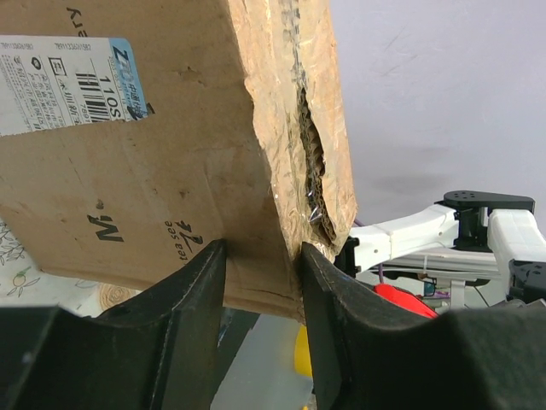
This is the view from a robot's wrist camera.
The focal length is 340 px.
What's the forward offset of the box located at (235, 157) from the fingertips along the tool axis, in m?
0.007 metres.
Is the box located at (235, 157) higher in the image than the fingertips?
Yes.
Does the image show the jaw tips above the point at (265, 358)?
Yes.
